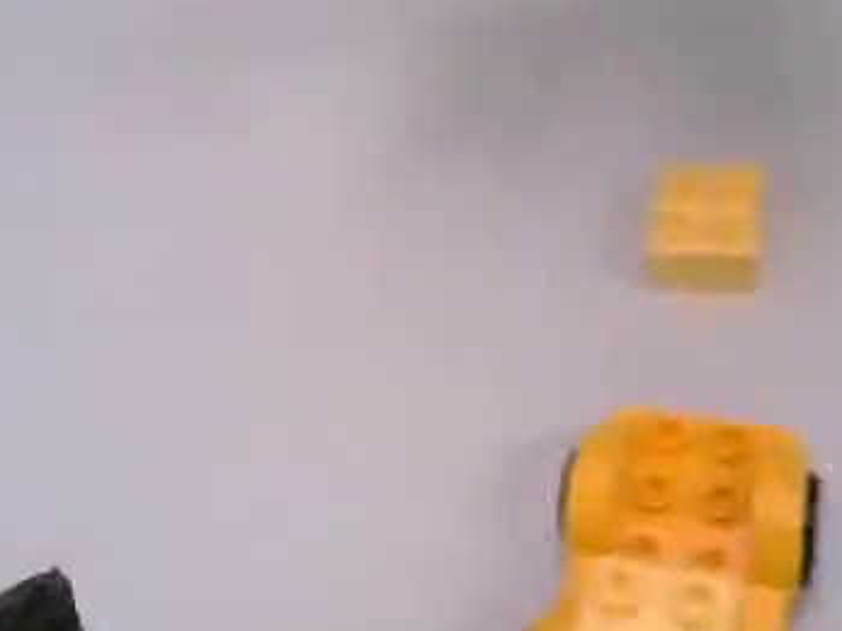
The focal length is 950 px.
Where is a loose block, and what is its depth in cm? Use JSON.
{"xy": [707, 224], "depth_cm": 28.1}
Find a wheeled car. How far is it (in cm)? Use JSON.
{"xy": [683, 620], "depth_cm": 19.4}
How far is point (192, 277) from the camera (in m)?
0.340
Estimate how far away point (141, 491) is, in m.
0.287
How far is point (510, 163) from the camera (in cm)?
34.5
